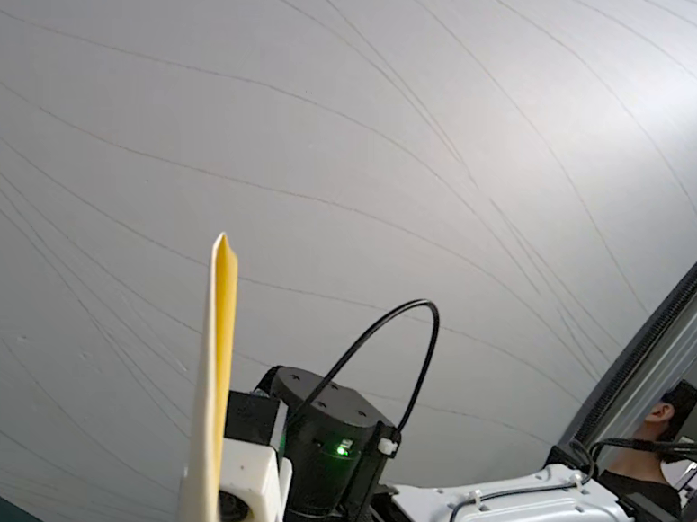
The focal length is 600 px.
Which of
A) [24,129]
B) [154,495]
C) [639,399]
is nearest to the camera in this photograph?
[24,129]

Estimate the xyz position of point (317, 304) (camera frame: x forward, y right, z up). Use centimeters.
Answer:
(71.1, -4.0, -4.8)

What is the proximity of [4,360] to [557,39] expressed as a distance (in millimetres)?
692

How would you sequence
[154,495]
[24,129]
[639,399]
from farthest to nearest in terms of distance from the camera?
[639,399] > [154,495] > [24,129]

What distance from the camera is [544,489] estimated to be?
482 millimetres

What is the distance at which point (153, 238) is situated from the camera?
663 millimetres

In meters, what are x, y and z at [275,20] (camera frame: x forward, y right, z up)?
(0.678, -0.085, 0.238)

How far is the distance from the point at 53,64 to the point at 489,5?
466mm

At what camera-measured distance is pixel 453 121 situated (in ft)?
2.386

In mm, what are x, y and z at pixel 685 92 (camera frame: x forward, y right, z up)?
(778, 339, 159)

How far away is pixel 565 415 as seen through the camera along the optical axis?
78.4 cm

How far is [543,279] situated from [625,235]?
0.315ft

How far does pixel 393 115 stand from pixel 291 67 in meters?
0.120

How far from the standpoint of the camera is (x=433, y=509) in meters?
0.403

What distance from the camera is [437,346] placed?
2.442ft

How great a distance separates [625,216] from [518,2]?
0.814 ft

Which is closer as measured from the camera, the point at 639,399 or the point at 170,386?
the point at 170,386

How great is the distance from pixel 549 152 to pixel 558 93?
0.057m

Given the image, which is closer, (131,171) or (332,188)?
(131,171)

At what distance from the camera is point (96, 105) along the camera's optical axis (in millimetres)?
641

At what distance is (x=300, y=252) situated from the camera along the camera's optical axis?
70.1 cm

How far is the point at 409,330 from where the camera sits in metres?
0.739

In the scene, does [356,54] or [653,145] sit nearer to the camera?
[356,54]
